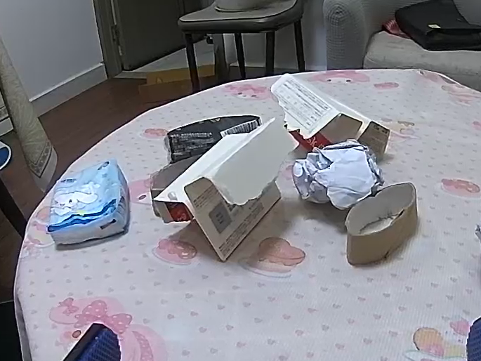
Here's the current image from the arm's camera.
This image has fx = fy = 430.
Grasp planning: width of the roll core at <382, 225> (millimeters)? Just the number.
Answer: 36
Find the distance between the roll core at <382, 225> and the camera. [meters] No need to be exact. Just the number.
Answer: 0.24
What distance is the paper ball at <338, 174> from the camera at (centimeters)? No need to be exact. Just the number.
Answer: 26
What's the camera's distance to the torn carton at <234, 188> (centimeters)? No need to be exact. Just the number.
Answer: 23
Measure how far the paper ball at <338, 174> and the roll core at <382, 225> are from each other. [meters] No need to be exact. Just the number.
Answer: 0.04
